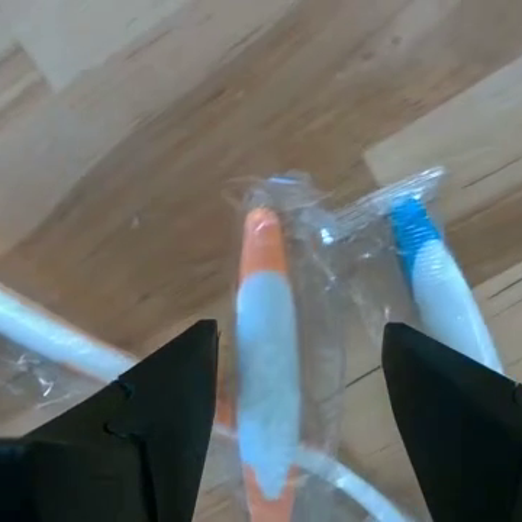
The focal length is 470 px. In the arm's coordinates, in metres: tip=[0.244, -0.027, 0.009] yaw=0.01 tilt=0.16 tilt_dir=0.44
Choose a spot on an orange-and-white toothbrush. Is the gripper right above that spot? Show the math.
Orange-and-white toothbrush: at (264, 326)
Going straight down, the gripper lands at: (298, 346)
Offset right in the picture ≈ -0.008 m
Offset up in the picture ≈ 0.005 m
Picture right, in the arm's axes = (cos(yaw), sin(yaw)) = (cos(0.01), sin(0.01)) = (1.000, 0.010)
Picture up, in the arm's axes = (-sin(yaw), cos(yaw)) = (-0.010, 1.000)
Move = offset right · picture right + offset up · picture up = -0.008 · (1.000, 0.010) + 0.005 · (-0.010, 1.000) = (-0.008, 0.005) m
Goal = tip + move = (0.244, -0.027) + (-0.008, 0.005) = (0.236, -0.022) m
Length of the move = √((-0.008)² + 0.005²) = 0.009 m
Lined up (within 0.02 m)? 0.009 < 0.02, so yes
